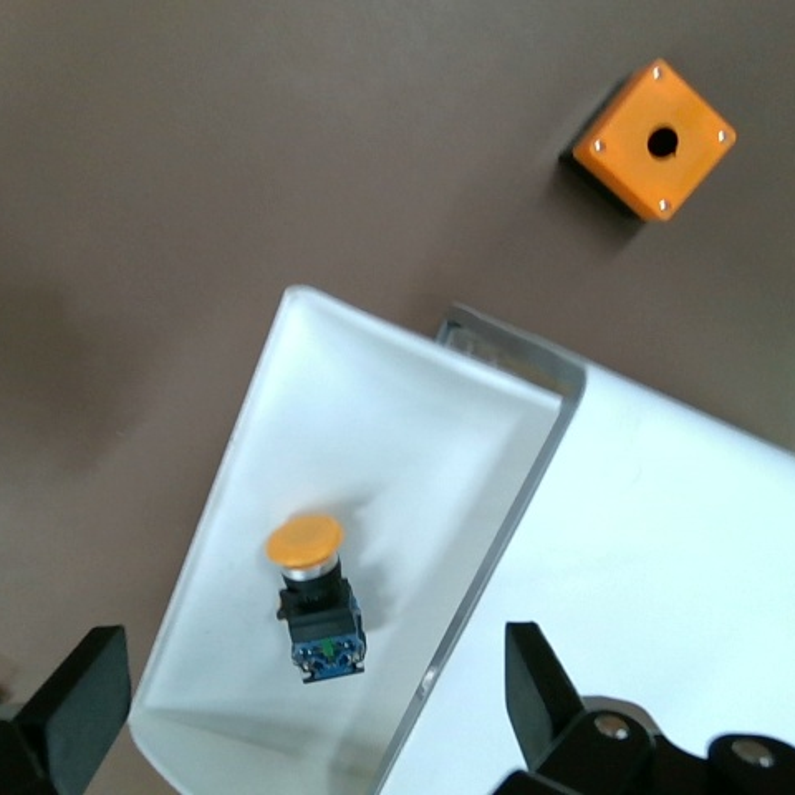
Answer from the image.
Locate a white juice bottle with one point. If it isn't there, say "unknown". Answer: unknown
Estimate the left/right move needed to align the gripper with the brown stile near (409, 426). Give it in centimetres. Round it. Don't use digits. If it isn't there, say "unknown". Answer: unknown
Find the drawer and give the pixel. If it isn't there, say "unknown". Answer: (227, 497)
